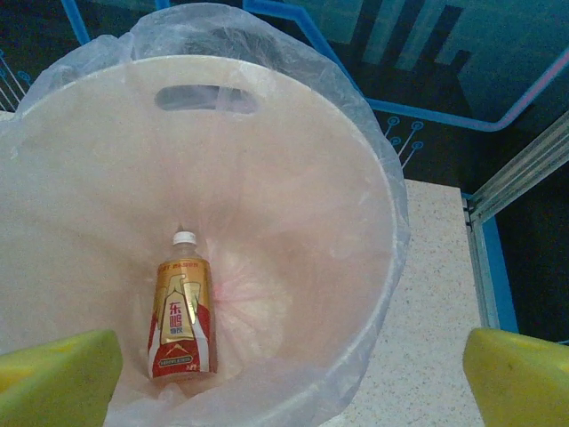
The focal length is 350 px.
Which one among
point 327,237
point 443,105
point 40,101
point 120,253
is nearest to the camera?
point 40,101

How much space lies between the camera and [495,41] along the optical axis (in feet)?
1.284

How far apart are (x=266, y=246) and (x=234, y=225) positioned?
52 millimetres

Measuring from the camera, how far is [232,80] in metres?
0.298

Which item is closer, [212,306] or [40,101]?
[40,101]

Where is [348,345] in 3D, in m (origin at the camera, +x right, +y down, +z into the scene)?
(0.032, 0.067, 0.181)

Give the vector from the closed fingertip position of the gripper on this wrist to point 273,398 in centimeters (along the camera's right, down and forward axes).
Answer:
(-0.7, 5.2, 7.3)

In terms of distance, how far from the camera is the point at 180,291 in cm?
41.5

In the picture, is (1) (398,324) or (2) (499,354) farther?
(1) (398,324)

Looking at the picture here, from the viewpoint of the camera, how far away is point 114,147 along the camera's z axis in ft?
1.005

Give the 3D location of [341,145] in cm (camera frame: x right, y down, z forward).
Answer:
(4.4, -5.7, 27.6)

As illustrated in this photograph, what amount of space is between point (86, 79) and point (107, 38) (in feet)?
0.109

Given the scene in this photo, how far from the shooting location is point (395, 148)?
0.561 metres

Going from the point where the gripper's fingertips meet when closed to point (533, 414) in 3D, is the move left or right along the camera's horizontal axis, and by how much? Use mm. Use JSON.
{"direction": "right", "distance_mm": 48}

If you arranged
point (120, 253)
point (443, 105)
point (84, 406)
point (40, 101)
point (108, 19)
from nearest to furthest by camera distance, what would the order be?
point (84, 406)
point (40, 101)
point (120, 253)
point (108, 19)
point (443, 105)

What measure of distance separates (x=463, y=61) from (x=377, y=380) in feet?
1.366

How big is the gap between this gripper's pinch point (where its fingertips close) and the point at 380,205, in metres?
0.163

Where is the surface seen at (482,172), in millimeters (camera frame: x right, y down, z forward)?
(333, -76, 585)

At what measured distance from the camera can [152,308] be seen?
0.449 m

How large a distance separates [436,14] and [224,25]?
247 millimetres

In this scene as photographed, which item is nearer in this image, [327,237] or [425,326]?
[327,237]

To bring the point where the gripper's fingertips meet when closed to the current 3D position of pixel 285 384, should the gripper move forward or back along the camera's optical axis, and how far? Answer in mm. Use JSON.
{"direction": "forward", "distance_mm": 80}

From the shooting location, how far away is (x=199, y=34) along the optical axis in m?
0.271

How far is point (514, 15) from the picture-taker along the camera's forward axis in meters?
0.366

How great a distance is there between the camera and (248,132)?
1.126 feet

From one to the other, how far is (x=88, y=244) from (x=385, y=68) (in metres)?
0.395

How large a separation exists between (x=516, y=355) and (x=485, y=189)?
0.615 m
